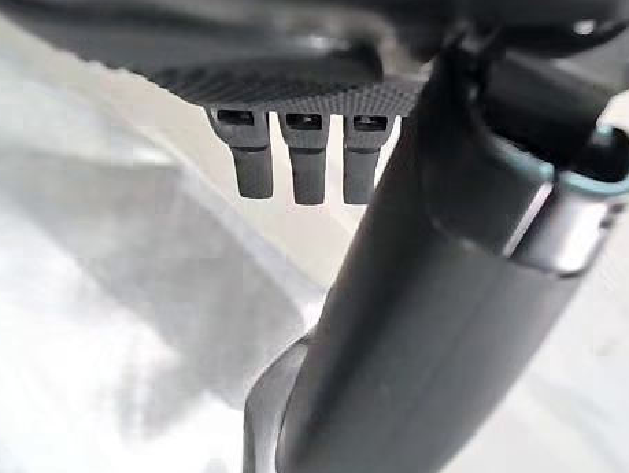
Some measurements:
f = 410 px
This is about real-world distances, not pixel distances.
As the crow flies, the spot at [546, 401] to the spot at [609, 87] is 17.4in.
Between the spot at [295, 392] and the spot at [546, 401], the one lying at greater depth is the spot at [546, 401].
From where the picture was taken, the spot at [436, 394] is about 2.8in away.
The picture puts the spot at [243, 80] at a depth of 2.7in.
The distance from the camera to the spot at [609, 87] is 2.0in.
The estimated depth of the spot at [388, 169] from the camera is 2.5in.
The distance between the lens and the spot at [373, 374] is 2.9in.
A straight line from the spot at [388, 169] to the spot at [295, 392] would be 2.2in long.
